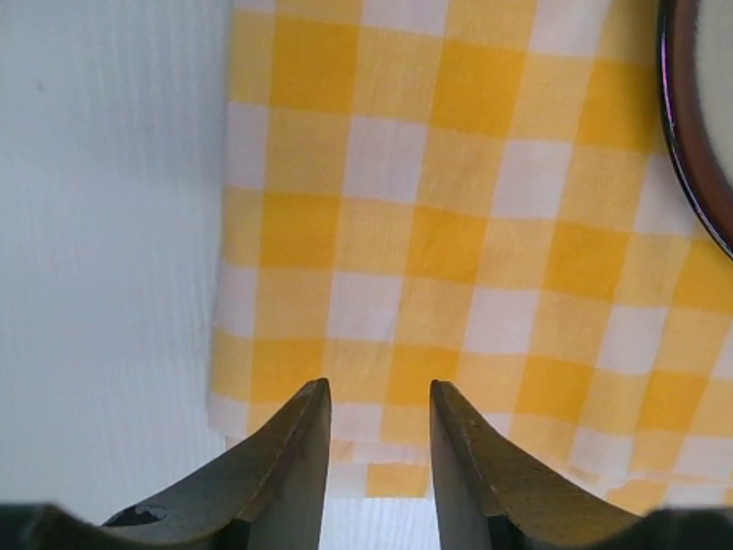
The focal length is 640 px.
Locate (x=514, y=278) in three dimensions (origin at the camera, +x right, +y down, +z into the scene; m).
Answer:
(0.052, 0.001, 0.220)

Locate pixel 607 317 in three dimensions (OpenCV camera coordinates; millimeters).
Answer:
(86, 15, 224)

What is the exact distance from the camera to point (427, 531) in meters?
0.265

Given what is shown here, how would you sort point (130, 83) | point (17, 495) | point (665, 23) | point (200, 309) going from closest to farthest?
point (665, 23), point (130, 83), point (200, 309), point (17, 495)

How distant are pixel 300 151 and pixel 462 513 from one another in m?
0.148

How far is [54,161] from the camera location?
21.2 centimetres

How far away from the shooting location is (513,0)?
0.191 metres

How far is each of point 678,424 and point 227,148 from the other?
19.4 cm

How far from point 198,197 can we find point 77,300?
61 millimetres

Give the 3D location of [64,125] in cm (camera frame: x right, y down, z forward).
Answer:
(-9.7, -4.7, 20.9)

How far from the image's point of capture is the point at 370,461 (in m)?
0.245

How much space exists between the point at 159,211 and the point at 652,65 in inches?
6.48

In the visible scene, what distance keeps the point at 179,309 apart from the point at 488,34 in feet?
0.454

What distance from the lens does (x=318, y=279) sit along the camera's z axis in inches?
8.61

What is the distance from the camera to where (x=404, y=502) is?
10.21 inches

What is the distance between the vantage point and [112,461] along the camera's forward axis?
9.98 inches

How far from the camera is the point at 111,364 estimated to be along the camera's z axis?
238 mm

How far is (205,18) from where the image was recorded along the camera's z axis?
19.7cm

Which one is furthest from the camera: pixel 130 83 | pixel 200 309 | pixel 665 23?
pixel 200 309

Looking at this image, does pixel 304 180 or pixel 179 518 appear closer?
pixel 179 518

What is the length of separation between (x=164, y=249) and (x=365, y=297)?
0.071m

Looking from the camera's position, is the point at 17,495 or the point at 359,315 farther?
the point at 17,495
